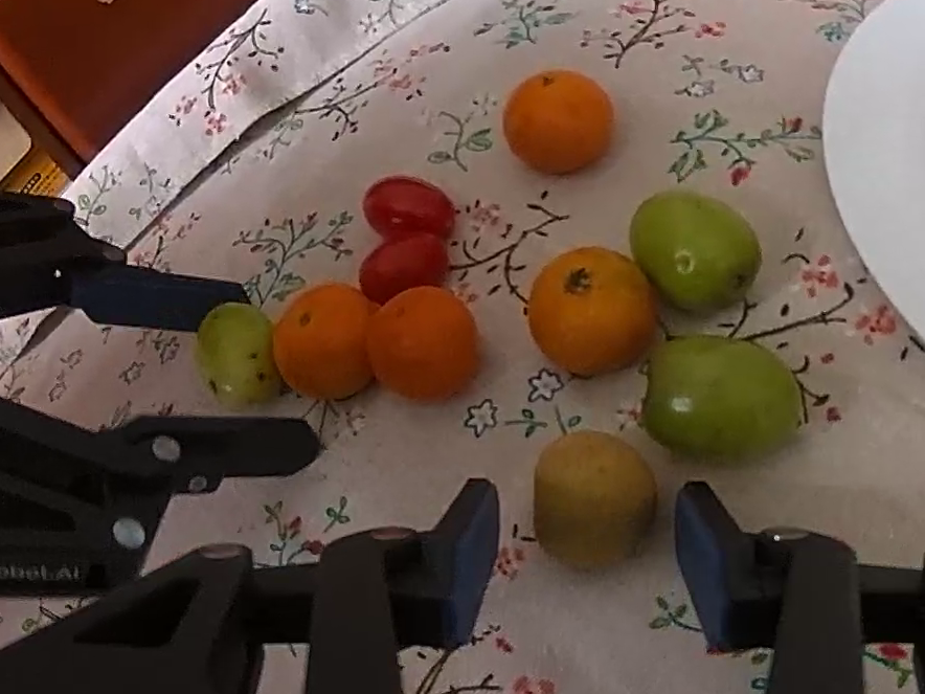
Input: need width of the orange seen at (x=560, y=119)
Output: Looks like 0.03 m.
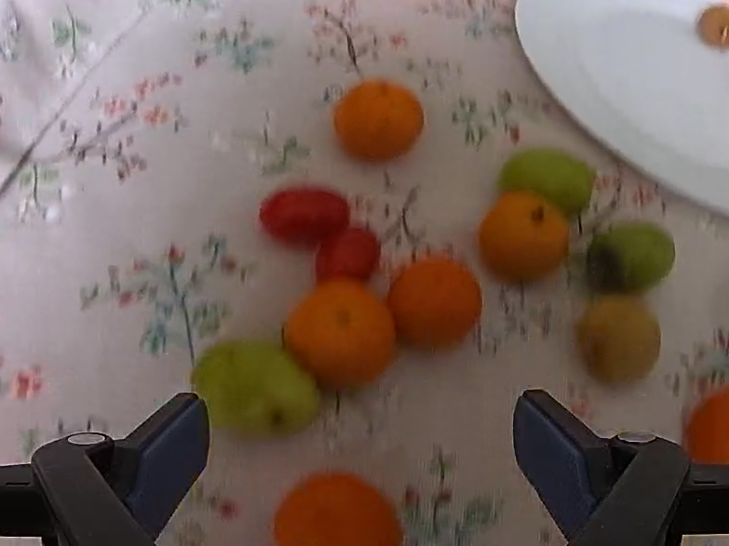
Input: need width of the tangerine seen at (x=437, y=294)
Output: Looks like 0.03 m.
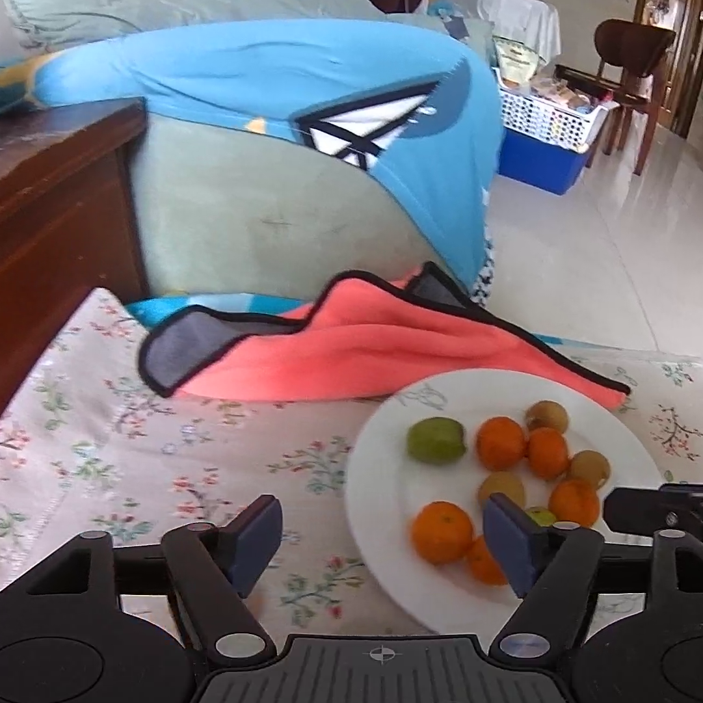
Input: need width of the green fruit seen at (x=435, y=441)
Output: Looks like 0.03 m.
